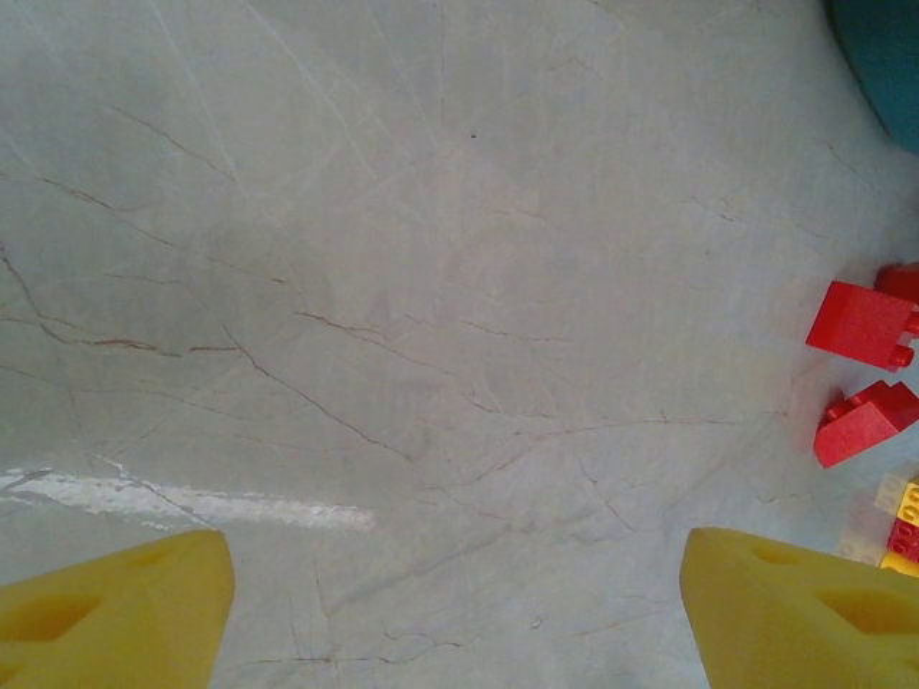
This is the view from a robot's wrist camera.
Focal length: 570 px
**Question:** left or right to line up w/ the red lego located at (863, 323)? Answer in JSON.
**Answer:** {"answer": "right"}

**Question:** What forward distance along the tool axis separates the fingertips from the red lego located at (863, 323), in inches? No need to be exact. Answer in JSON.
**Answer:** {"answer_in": 6}

